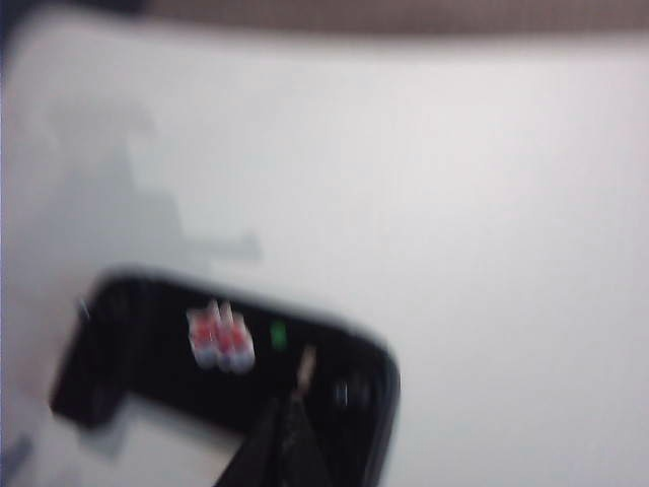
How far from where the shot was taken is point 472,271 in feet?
0.919

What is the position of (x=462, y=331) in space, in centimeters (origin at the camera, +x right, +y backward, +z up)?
(7.8, -27.3, -5.3)

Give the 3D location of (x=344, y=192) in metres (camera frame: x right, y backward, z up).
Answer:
(0.010, -0.321, 0.035)

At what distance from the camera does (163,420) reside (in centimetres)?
31.8

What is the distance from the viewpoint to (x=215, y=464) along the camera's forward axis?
299mm

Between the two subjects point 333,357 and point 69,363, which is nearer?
point 333,357

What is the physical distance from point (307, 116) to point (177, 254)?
14.3 centimetres

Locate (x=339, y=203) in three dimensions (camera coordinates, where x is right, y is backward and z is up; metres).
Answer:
(0.006, -0.320, 0.027)

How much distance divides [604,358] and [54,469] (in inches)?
14.73

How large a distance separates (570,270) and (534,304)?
2.8cm

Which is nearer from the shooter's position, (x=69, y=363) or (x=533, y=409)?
(x=533, y=409)

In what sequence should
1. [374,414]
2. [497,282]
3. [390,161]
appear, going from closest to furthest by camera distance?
1. [374,414]
2. [497,282]
3. [390,161]

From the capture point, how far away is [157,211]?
1.203 feet

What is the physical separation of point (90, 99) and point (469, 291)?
14.67 inches

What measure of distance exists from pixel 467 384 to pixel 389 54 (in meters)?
0.234

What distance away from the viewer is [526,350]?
260mm

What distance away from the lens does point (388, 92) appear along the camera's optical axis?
1.086ft

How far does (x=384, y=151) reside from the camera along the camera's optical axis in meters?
0.319

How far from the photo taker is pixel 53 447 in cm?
34.1

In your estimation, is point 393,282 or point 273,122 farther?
point 273,122

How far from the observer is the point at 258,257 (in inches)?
12.93

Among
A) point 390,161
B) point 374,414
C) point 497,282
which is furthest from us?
point 390,161

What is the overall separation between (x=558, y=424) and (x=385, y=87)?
23.9 centimetres
